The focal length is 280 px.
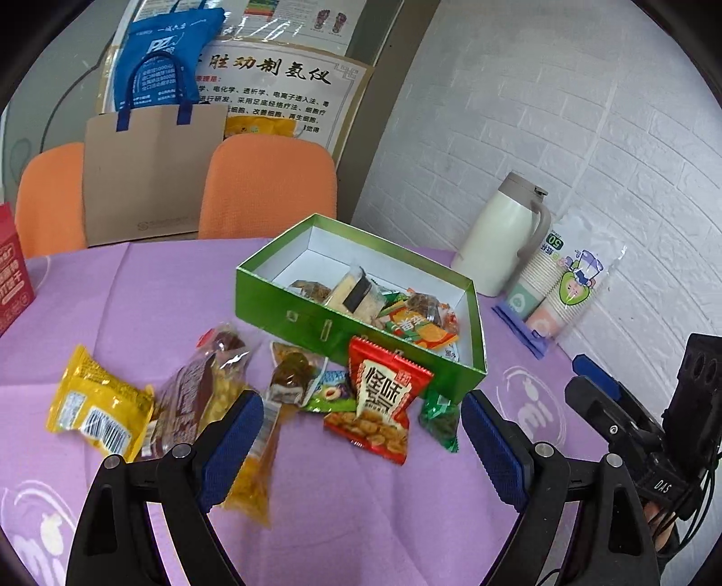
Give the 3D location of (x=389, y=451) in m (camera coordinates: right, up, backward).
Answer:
(0.025, -0.123, -0.232)

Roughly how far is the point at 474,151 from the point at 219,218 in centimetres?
67.9

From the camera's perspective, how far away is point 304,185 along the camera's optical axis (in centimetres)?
66.1

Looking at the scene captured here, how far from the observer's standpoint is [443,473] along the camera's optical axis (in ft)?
0.77

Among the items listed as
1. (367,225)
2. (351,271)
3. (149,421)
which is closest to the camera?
(149,421)

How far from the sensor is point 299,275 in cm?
40.2

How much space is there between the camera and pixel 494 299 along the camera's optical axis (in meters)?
0.55

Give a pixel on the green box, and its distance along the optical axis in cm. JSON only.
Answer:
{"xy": [289, 311], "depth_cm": 27.3}

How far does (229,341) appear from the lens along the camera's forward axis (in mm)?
236

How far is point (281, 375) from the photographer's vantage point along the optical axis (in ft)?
0.73

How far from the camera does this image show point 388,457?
228 mm

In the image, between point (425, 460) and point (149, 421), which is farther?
point (425, 460)

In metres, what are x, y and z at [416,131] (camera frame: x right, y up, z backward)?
(0.182, 0.629, -0.778)

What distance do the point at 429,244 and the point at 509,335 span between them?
424mm

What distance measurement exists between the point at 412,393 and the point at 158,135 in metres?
0.80

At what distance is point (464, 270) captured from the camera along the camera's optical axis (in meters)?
0.55

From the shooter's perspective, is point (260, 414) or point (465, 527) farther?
point (465, 527)

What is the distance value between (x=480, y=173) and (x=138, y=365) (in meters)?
0.79

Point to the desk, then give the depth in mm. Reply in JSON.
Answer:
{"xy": [361, 519], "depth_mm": 182}
